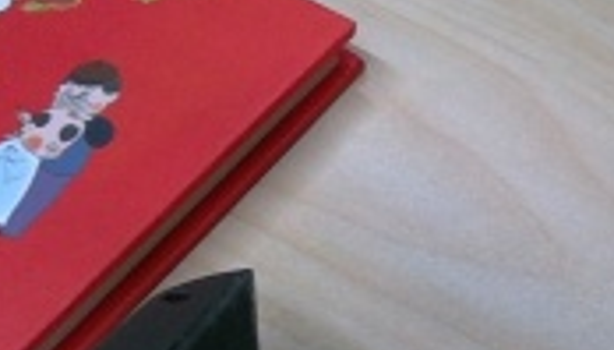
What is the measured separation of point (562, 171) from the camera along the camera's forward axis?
11.7 centimetres

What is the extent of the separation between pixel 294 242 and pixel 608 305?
0.05m

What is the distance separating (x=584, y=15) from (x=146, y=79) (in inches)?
2.96

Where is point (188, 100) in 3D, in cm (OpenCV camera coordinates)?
(-1.7, -1.1, 12.4)

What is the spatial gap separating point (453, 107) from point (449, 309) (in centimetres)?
3.7

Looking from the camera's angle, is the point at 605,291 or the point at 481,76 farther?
the point at 481,76

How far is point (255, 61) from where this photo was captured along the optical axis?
12.6 centimetres

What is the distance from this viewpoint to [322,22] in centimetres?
12.9

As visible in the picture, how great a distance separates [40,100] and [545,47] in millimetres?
82

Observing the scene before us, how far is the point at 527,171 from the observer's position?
0.388 ft

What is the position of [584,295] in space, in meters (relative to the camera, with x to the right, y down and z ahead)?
(0.040, 0.017, 0.104)

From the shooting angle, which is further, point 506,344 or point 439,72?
point 439,72

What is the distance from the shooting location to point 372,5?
145 mm

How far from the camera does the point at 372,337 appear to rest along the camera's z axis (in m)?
0.11

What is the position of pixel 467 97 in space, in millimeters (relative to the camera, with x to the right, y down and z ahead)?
(27, -13, 129)

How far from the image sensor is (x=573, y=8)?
0.14m

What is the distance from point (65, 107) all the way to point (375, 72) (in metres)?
0.05

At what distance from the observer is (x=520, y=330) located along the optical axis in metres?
0.10

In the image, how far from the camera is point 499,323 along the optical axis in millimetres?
105
